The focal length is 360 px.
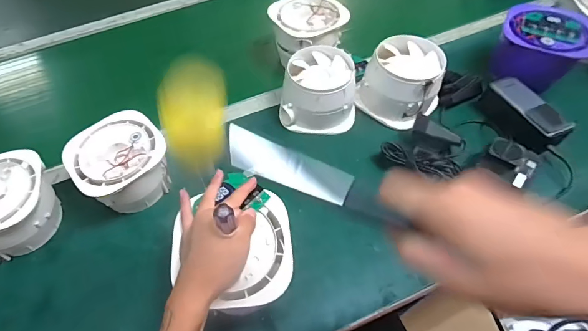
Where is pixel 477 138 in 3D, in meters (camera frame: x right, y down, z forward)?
(0.304, -0.048, 0.650)

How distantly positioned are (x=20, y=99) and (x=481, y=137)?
1.410 m

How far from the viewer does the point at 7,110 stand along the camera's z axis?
1113 mm

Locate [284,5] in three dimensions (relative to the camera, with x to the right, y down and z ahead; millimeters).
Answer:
(-21, -316, 695)

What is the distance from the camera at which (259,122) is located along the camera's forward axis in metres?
0.660

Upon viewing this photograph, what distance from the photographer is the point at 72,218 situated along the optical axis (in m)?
0.537

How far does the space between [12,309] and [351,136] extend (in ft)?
1.914

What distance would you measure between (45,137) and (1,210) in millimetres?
985

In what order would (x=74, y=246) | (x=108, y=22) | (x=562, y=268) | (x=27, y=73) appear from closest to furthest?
1. (x=562, y=268)
2. (x=74, y=246)
3. (x=108, y=22)
4. (x=27, y=73)

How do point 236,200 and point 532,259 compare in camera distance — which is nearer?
point 532,259

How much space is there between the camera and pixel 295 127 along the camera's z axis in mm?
657

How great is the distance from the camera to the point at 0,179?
482mm

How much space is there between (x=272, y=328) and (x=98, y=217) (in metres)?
0.317

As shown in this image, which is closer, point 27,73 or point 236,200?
point 236,200

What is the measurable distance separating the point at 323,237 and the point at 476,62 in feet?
1.871

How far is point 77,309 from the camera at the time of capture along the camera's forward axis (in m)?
0.460

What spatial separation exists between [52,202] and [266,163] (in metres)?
0.345

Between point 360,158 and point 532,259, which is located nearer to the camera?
point 532,259

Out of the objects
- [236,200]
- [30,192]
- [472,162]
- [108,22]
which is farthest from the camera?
[108,22]

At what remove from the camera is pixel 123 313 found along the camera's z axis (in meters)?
0.467

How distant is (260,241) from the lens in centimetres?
42.4

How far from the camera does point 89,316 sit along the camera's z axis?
0.458m

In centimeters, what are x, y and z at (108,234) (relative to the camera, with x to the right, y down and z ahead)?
(-28.8, 10.6, 52.4)
